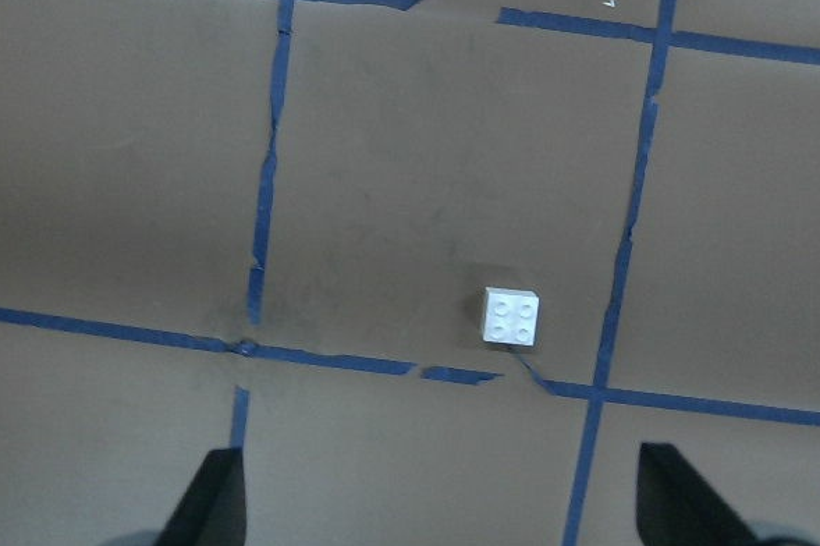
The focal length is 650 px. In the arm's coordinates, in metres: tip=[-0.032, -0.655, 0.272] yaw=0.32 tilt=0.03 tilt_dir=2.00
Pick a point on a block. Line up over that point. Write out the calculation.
Block: pixel (508, 308)
Going straight down, the gripper lands at: (410, 282)
Offset right in the image ≈ 0.060 m
Offset up in the image ≈ -0.015 m
Image right, in the arm's axes = (cos(yaw), sin(yaw)) = (cos(0.32), sin(0.32)) = (0.949, 0.315)
Image up, in the arm's axes = (-sin(yaw), cos(yaw)) = (-0.315, 0.949)
Move = offset right × image right + offset up × image up = 0.060 × (0.949, 0.315) + (-0.015) × (-0.315, 0.949) = (0.062, 0.005) m
Goal = tip + move = (-0.032, -0.655) + (0.062, 0.005) = (0.030, -0.650) m
Length of the move = √(0.062² + 0.005²) = 0.062 m
Lined up already (within 0.02 m)? 0.062 ≥ 0.02, so no
